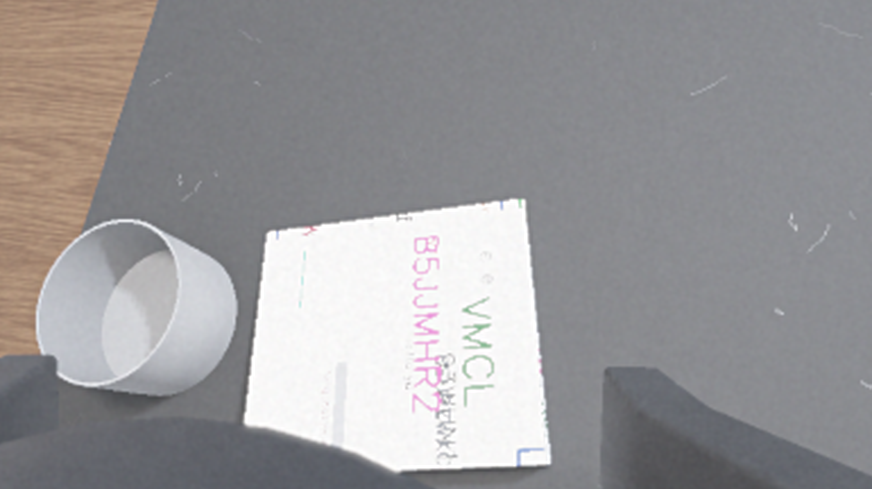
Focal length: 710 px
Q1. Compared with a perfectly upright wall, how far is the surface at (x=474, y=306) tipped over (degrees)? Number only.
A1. 82

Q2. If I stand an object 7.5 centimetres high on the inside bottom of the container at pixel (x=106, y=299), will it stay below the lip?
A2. Nope

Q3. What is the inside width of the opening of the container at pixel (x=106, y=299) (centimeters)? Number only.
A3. 6.8

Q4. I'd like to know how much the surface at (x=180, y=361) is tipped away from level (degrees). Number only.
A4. 89

